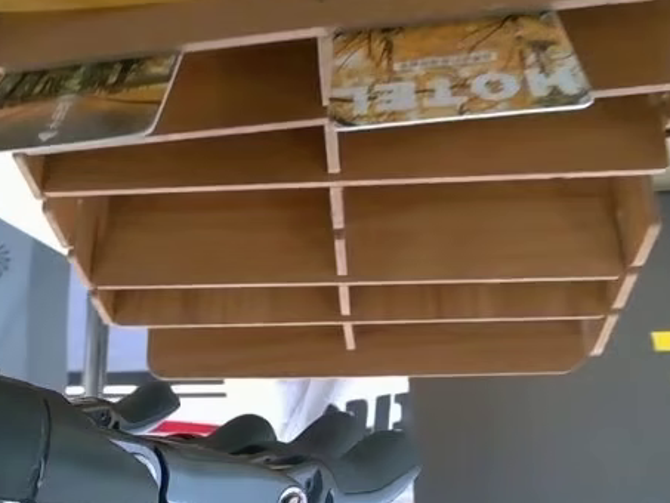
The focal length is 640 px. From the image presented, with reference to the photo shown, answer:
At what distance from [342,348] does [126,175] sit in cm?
11.6

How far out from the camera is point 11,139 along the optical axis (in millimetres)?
140

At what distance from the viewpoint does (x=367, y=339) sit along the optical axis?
264mm

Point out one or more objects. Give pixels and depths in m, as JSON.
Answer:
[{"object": "wooden organizer", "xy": [366, 225], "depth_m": 0.228}]

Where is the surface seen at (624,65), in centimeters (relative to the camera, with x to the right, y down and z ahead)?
(6.9, -4.5, 16.5)

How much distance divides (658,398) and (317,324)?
232mm

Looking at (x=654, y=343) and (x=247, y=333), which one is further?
(x=654, y=343)

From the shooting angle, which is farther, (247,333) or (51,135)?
(247,333)

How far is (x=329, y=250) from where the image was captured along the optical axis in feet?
0.750

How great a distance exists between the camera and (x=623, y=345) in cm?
40.5

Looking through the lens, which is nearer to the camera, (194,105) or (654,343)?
(194,105)

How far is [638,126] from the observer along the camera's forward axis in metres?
0.186

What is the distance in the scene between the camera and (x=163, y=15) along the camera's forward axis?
16.1 cm

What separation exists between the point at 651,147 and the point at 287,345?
0.492 feet

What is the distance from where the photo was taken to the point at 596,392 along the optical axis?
392 mm

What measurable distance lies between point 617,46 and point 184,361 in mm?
194

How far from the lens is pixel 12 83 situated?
6.30 inches

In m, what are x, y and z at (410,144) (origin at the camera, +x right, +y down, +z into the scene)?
(0.021, -0.031, 0.192)
